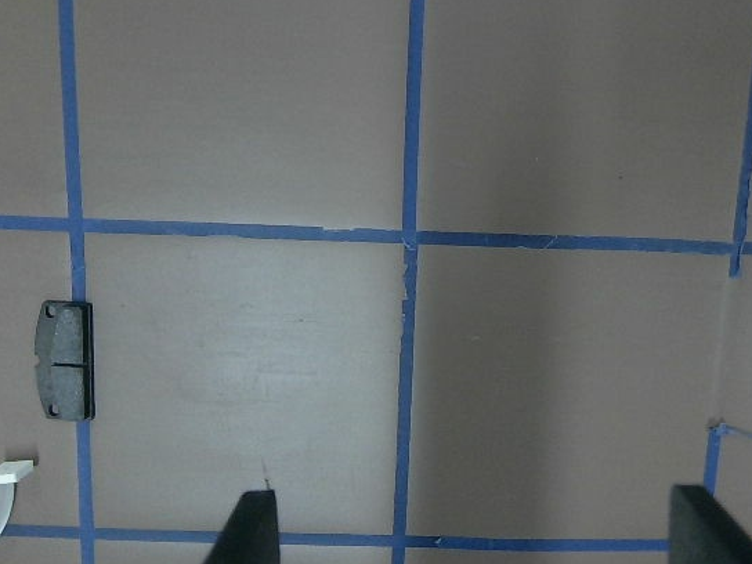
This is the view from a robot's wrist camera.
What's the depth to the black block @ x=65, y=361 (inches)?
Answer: I'd estimate 18.5 in.
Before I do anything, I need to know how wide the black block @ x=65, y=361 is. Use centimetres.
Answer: Roughly 4.2 cm.
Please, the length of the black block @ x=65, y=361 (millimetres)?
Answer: It measures roughly 91 mm.
